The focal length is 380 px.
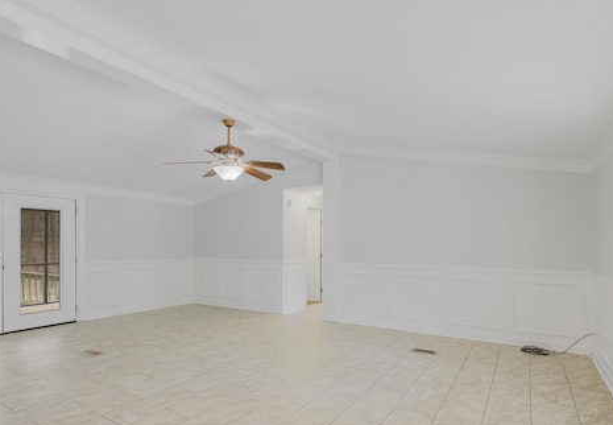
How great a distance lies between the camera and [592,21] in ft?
6.15

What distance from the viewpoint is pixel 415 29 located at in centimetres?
226

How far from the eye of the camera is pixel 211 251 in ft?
26.2

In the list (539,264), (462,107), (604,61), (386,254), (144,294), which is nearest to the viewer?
(604,61)

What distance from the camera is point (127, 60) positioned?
2916mm

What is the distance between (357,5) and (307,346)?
3793 mm

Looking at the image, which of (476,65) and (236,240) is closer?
(476,65)

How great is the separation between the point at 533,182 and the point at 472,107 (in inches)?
80.3

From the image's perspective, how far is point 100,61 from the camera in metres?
2.81

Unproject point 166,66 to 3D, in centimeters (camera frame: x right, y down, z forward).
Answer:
(-107, -111, 313)

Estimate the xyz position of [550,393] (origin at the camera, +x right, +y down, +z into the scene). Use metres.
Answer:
(2.12, 1.58, 3.07)

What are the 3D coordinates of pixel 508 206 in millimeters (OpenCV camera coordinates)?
(2657, -71, 4846)

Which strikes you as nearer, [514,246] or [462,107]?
[462,107]

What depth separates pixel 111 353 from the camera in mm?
4504

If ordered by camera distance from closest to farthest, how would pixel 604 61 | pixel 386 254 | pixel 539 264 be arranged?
pixel 604 61, pixel 539 264, pixel 386 254

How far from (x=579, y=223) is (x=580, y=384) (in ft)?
6.60

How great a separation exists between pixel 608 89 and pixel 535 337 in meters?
3.20

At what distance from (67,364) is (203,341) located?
1.47m

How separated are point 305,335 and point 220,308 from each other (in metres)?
2.88

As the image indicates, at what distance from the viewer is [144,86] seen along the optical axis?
126 inches

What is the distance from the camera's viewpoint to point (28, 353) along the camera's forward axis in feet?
14.8

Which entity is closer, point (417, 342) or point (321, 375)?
point (321, 375)

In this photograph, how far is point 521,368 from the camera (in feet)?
12.2
